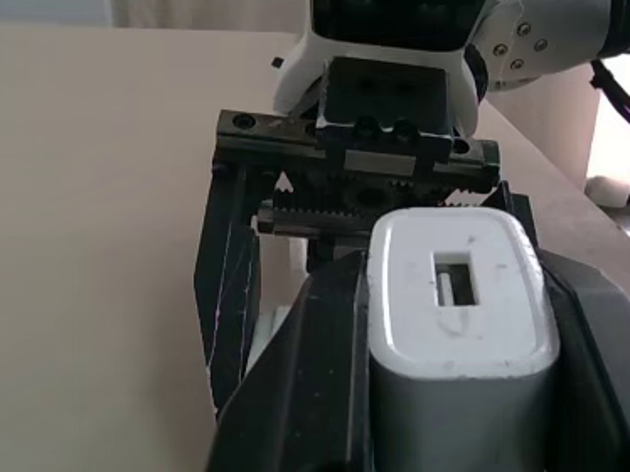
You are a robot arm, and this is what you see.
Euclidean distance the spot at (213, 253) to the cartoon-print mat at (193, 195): Not in the image.
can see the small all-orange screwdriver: N.
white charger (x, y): (457, 390)
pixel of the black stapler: Not in frame.
